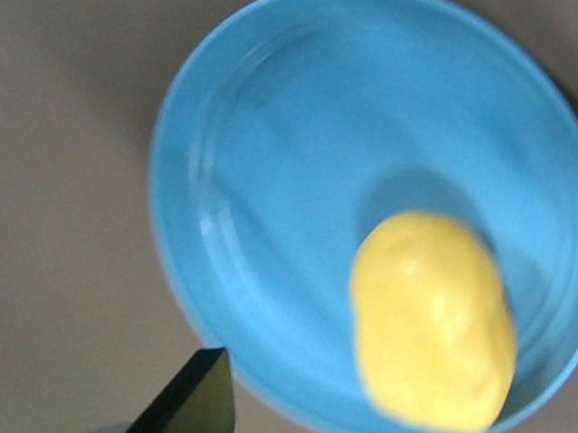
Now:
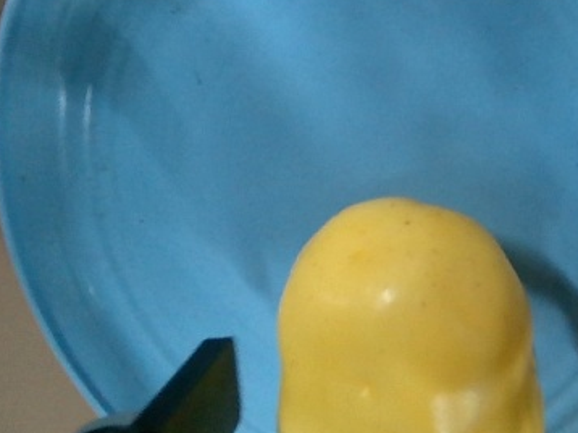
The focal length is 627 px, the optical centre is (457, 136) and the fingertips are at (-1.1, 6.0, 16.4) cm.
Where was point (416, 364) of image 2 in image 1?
[430, 303]
